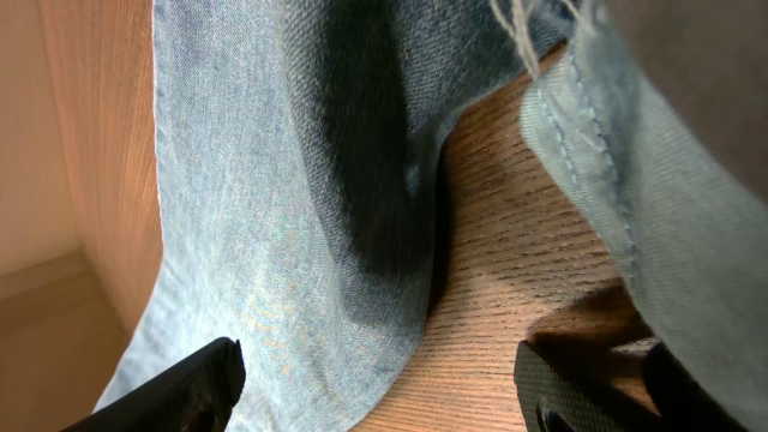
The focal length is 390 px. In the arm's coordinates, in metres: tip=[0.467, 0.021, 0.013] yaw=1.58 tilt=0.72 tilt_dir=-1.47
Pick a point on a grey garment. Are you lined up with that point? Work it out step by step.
Grey garment: pixel (678, 220)
Going straight down, the gripper lands at: (439, 303)
Error right in the picture ≈ 0.045 m
Error up in the picture ≈ 0.047 m
Picture right, in the arm's axes = (cos(yaw), sin(yaw)) = (cos(1.58), sin(1.58)) = (-0.009, 1.000)
Picture up, in the arm's axes = (-sin(yaw), cos(yaw)) = (-1.000, -0.009)
Move = error right · picture right + error up · picture up = 0.045 · (-0.009, 1.000) + 0.047 · (-1.000, -0.009) = (-0.047, 0.045) m
Target = tip + move = (0.467, 0.021) + (-0.047, 0.045) = (0.420, 0.066) m
Distance to move = √((-0.047)² + 0.045²) = 0.065 m
Lined up (within 0.02 m)? 0.065 ≥ 0.02, so no
